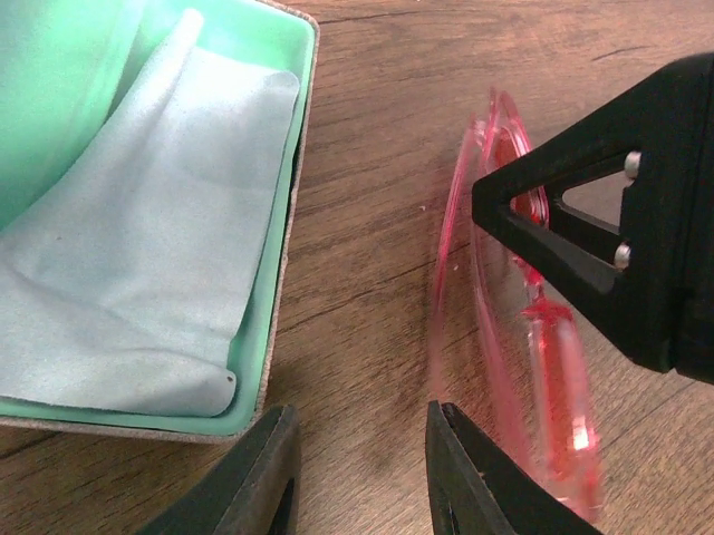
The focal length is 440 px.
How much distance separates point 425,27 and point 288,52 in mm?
90

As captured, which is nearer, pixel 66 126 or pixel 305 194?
pixel 66 126

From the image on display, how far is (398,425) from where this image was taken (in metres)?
0.140

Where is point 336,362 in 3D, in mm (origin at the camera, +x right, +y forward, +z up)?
(-8, 141, -29)

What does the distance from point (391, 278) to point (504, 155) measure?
72 millimetres

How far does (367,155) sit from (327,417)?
103 mm

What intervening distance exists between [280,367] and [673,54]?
13.97 inches

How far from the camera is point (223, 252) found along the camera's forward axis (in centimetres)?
13.6

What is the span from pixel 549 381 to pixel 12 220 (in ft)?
0.536

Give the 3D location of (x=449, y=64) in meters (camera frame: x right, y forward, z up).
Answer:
(0.044, 0.220, 0.105)

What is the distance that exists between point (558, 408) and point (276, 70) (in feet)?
0.541

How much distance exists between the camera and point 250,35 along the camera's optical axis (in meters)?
0.173

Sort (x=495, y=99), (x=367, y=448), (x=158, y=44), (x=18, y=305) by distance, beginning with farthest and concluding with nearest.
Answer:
(x=495, y=99) → (x=158, y=44) → (x=367, y=448) → (x=18, y=305)

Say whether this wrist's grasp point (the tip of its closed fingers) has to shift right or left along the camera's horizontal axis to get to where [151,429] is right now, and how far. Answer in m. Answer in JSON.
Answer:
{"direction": "left", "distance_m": 0.051}

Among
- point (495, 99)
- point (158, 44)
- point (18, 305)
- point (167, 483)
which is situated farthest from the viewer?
point (495, 99)

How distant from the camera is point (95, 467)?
0.109m

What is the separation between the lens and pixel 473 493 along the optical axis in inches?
2.38

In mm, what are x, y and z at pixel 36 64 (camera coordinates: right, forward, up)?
(-87, 116, 55)

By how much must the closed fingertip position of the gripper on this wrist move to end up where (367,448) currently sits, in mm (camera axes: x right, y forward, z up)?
(1, 38, -20)

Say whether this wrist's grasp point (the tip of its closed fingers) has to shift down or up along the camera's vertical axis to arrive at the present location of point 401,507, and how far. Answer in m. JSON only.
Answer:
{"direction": "down", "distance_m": 0.036}

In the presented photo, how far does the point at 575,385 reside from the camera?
0.152 m

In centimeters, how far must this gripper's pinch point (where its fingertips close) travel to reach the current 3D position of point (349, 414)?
4.2

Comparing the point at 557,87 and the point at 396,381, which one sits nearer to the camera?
the point at 396,381

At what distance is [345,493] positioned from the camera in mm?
127

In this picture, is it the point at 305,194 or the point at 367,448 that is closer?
the point at 367,448

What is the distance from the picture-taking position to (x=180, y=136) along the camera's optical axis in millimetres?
147

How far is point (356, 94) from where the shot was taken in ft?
0.626
